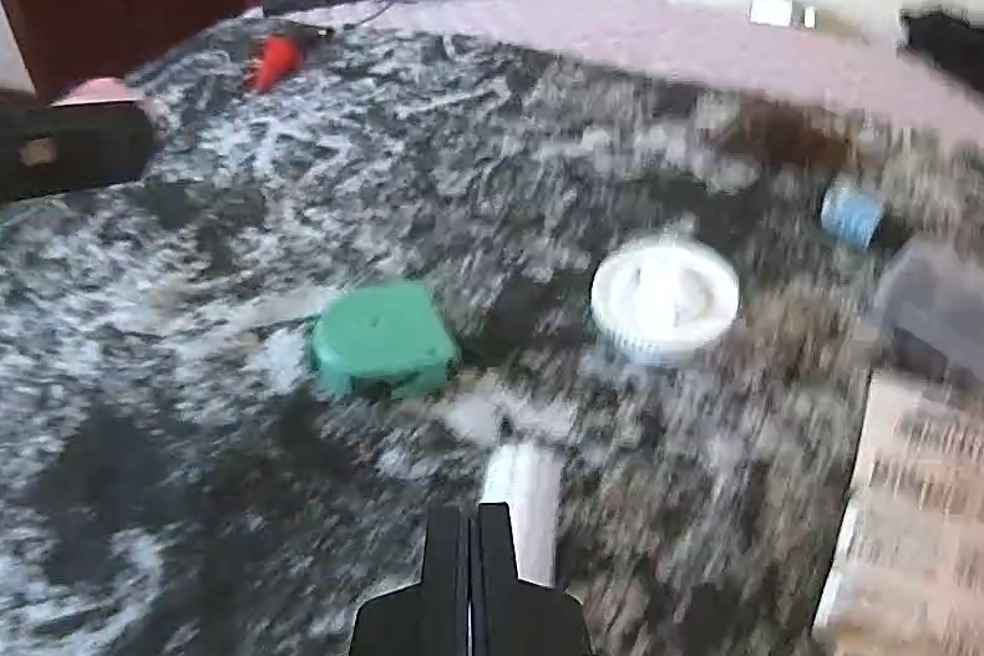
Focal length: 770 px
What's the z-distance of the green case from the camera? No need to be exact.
Somewhere near 32 centimeters.
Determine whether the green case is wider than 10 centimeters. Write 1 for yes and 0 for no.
0
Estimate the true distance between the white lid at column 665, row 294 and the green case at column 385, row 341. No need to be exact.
roughly 12 centimeters
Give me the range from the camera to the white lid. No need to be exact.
About 32 centimeters from the camera.
